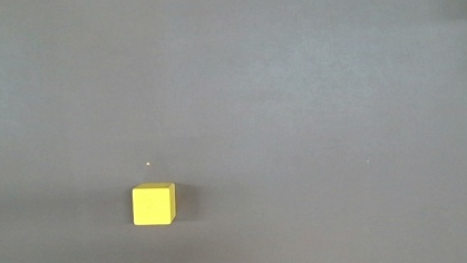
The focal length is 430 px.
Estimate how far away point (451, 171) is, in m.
0.614
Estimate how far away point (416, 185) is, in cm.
61.7
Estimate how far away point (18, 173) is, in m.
0.612
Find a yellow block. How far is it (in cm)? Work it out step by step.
Position in the image: (154, 198)
Edges: (133, 203), (175, 203)
Size in pixels = 175 - 133 = 42 px
Physical size ≈ 5.5 cm
Distance = focal length · physical size / size in pixels = 430 · 5.5 / 42 = 56.3 cm
